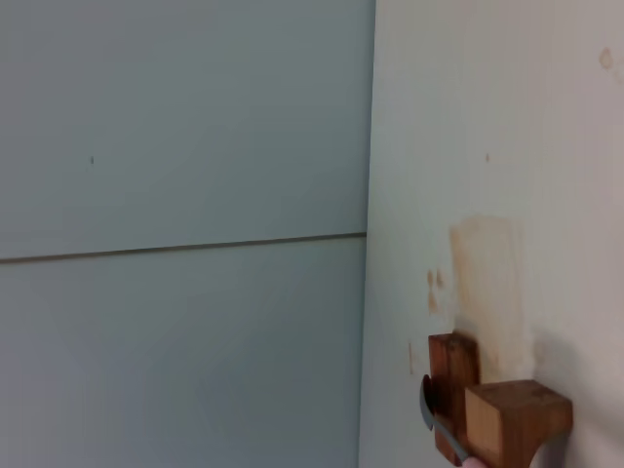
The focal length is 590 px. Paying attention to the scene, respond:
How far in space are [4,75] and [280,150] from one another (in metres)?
0.20

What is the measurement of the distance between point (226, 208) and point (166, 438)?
22.3 centimetres

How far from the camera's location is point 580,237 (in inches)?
8.28

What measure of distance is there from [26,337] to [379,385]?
0.934ft

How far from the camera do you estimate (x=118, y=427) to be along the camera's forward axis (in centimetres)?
52.0

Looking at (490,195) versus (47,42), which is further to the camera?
(47,42)

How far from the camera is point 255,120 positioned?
464 millimetres

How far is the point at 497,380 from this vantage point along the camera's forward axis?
11.08 inches

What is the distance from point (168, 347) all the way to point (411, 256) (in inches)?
9.01

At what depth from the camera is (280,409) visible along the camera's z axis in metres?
0.55

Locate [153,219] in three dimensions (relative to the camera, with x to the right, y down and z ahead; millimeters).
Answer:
(-129, -12, 463)

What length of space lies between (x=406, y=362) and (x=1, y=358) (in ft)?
1.01

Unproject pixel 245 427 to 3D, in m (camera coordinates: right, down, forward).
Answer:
(-0.068, 0.179, 0.554)

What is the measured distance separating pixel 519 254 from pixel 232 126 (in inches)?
10.75

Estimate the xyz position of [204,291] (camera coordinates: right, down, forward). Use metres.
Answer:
(-0.095, 0.046, 0.493)

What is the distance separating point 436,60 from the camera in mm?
336

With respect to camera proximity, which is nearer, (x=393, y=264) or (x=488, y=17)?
(x=488, y=17)

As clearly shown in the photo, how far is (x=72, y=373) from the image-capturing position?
483 mm

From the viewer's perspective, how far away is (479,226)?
0.956 ft

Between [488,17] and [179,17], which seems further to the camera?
[179,17]

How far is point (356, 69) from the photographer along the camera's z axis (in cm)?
47.5
